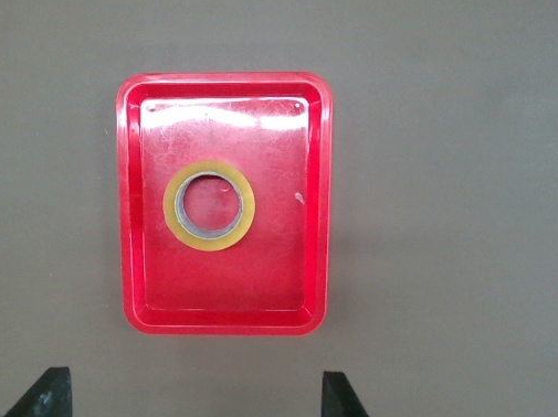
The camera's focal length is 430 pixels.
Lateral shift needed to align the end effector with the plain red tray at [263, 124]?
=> 6 cm to the right
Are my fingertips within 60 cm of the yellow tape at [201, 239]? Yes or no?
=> yes
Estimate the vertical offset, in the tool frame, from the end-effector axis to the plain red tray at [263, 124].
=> 15 cm up
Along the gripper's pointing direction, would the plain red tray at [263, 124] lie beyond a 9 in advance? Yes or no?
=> yes
